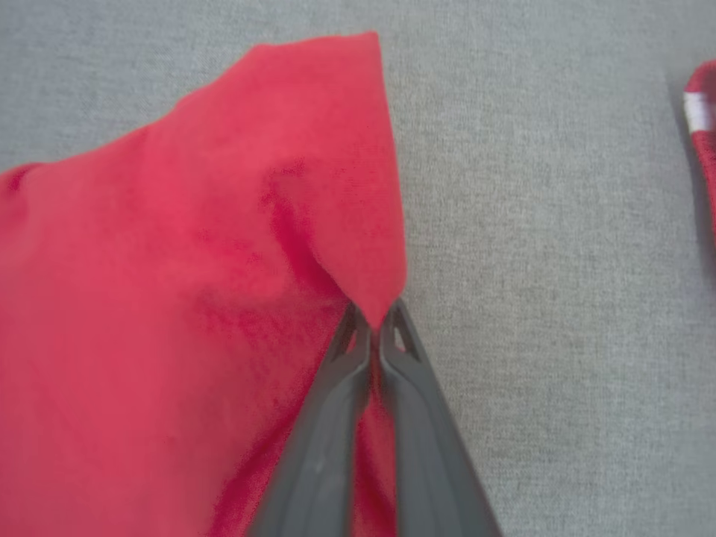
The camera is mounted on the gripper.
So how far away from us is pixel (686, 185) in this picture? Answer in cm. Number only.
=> 15.0
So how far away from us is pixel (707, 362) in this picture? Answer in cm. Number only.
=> 13.3
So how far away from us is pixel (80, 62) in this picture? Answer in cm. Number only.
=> 16.2
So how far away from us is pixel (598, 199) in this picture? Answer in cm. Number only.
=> 14.8
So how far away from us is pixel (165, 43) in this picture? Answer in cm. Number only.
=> 16.3
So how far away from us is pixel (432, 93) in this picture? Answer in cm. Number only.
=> 15.8
